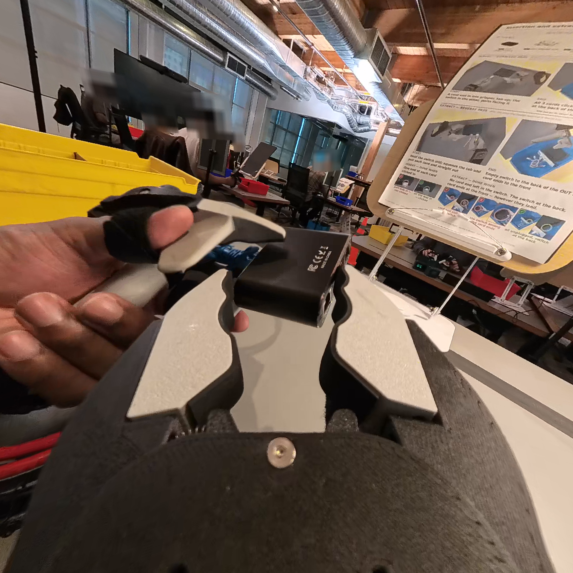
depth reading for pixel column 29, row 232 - 12.4 cm
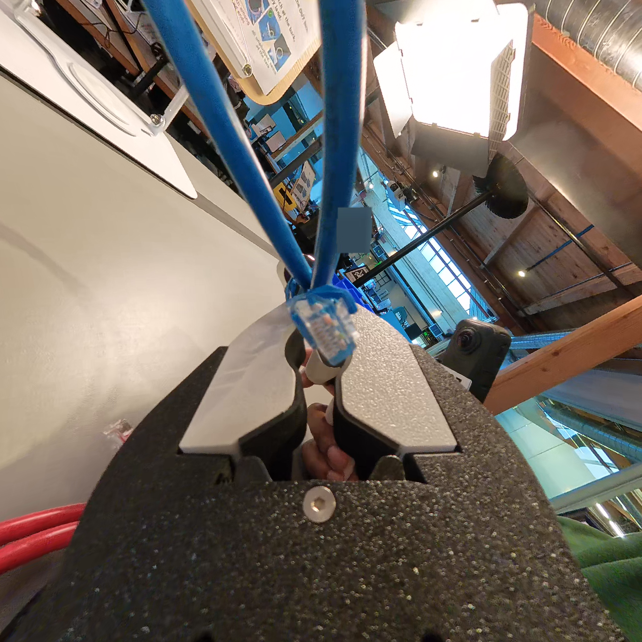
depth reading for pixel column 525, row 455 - 338.8 cm
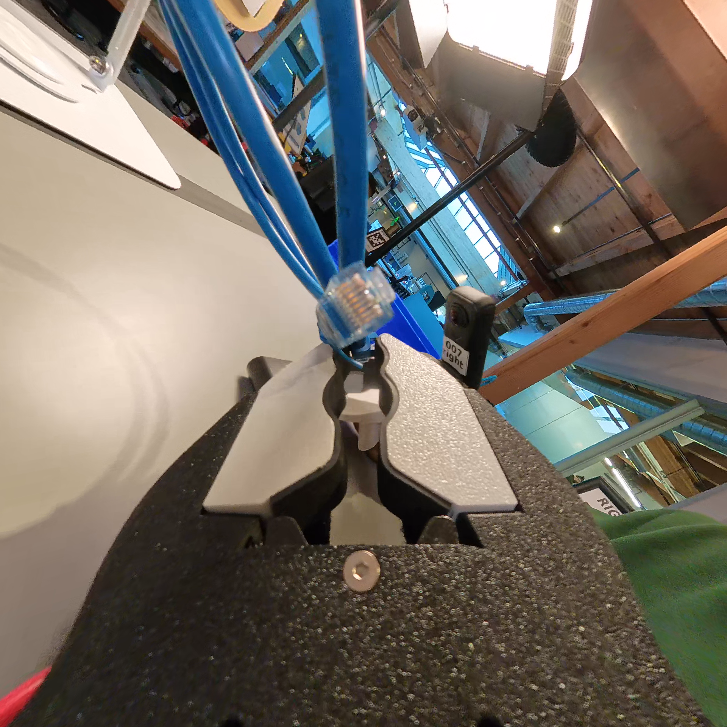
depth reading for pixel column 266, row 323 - 32.2 cm
